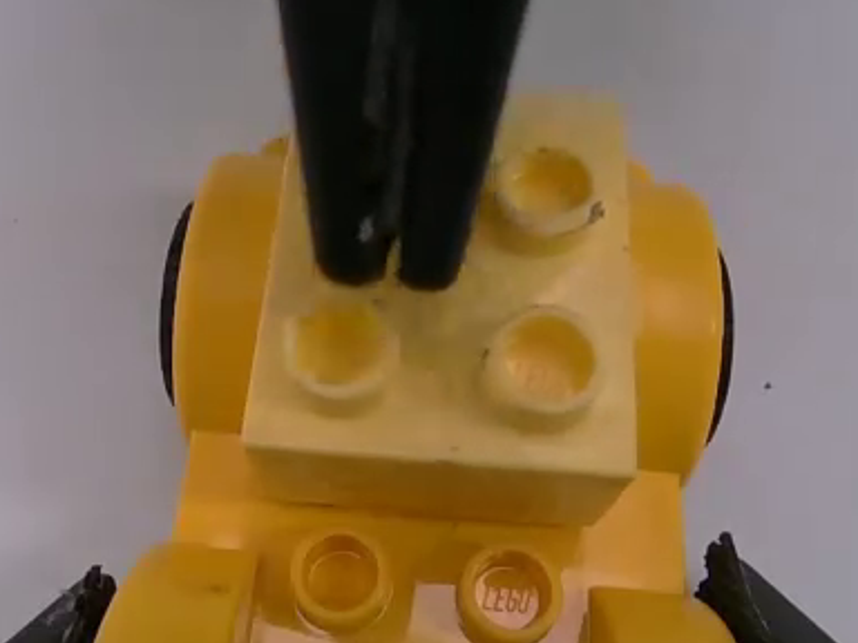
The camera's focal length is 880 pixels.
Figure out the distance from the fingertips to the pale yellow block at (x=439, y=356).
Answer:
3.7 cm
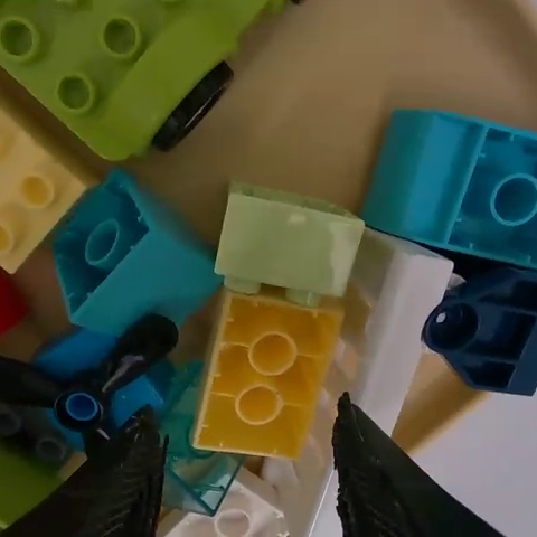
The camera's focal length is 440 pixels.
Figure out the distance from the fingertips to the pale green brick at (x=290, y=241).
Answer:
4.3 cm
